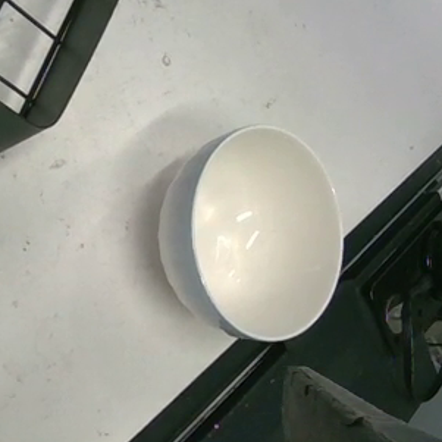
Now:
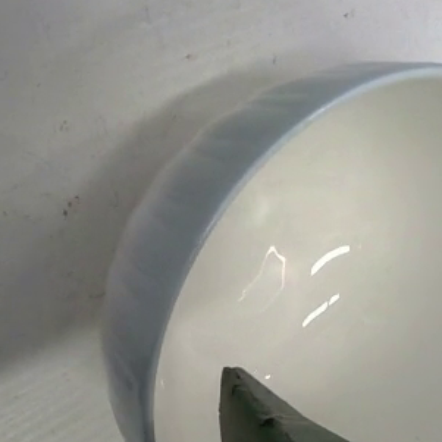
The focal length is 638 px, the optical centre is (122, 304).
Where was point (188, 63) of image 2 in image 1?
[160, 157]
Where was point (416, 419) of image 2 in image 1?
[308, 282]
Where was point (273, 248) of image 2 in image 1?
[219, 236]
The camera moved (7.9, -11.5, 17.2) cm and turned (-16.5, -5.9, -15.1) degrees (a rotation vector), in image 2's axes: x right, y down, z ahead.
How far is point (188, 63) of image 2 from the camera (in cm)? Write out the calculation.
Match in image 1: (160, 157)
Lens distortion: small
Without the rotation = (160, 157) rotated by (16.5, 5.9, 15.1) degrees = (303, -31)
Parallax in x = 303 - 188 = 115 px
Pixels from centre = 303 - 122 = 181 px
Depth = (focal length × move right - pixels from centre × move ahead) / parallax = (638 × 7.9 - 181 × 17.2) / 115 = (5040.2 - 3113.2) / 115 = 1927 / 115 = 16.8 cm
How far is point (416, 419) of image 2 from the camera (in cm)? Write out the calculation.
Match in image 1: (308, 282)
Lens distortion: small
Without the rotation = (308, 282) rotated by (16.5, 5.9, 15.1) degrees = (416, 153)
Parallax in y = 153 - 419 = -266 px
Pixels from centre = 153 - 304 = -151 px
Depth = (focal length × move down - pixels from centre × move ahead) / parallax = (638 × (-11.5) - (-151) × 17.2) / (-266) = (-7337 - (-2597.2)) / (-266) = -4739.8 / (-266) = 17.8 cm
